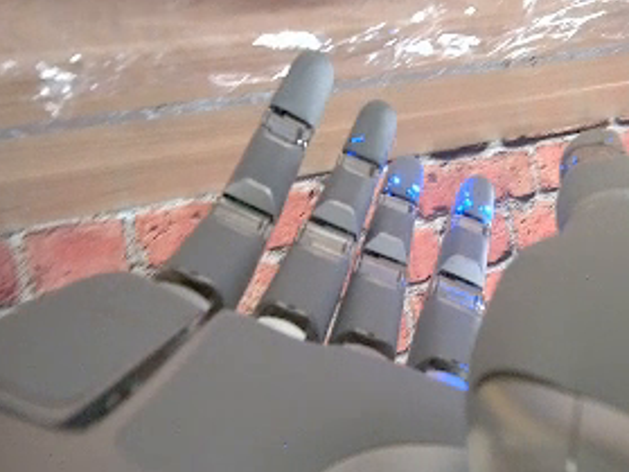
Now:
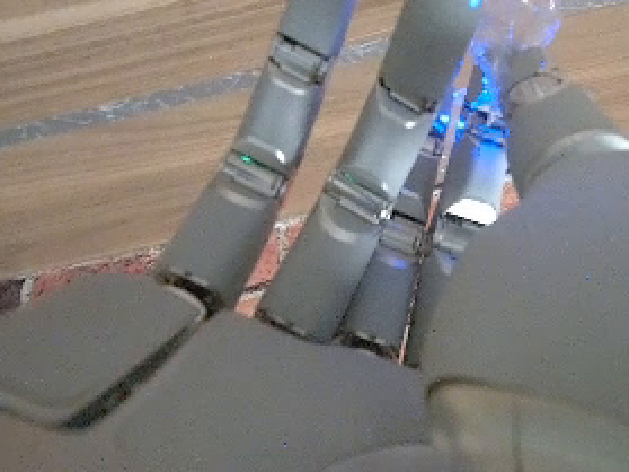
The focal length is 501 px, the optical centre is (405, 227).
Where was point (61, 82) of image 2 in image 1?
out of view
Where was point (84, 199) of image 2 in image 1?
out of view
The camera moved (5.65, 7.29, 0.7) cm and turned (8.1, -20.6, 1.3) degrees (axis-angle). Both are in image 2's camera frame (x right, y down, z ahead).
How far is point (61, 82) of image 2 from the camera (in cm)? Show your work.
In image 1: out of view, so can't triangulate
Depth by eye ≈ 28.1 cm
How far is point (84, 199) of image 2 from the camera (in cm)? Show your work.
In image 1: out of view, so can't triangulate
Depth by eye ≈ 41.7 cm
